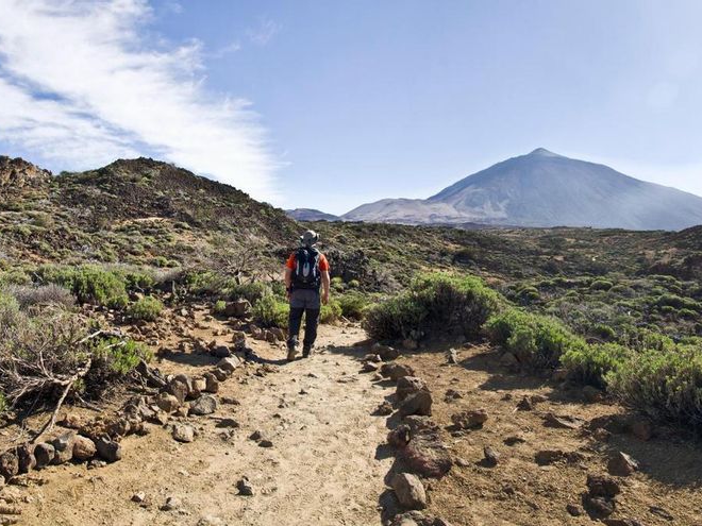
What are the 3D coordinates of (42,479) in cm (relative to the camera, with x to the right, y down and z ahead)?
(-166, 116, 261)

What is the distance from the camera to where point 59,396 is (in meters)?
3.52

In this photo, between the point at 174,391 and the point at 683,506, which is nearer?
the point at 683,506

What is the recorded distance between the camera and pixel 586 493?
8.95ft

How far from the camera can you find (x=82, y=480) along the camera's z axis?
270 centimetres

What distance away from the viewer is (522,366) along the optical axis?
5245mm

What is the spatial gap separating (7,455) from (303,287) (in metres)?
3.77

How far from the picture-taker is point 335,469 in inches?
127

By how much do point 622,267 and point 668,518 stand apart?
4054cm

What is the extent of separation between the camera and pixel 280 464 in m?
3.23

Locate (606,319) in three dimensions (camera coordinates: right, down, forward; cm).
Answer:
(933, 207, 1840)

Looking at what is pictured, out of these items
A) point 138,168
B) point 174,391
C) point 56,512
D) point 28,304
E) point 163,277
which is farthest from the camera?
point 138,168

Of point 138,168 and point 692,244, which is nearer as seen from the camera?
point 138,168

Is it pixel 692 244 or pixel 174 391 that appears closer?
pixel 174 391

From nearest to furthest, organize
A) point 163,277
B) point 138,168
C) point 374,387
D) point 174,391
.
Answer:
point 174,391 → point 374,387 → point 163,277 → point 138,168

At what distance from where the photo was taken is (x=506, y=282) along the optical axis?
105 feet

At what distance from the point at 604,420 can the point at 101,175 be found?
35707 mm

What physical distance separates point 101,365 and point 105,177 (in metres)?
32.7

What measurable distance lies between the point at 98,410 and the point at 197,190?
3593 centimetres

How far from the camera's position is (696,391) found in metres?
3.33

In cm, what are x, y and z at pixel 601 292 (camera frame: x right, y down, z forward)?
(1293, 155, 2602)

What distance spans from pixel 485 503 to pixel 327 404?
76.9 inches

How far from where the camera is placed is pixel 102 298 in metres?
7.34
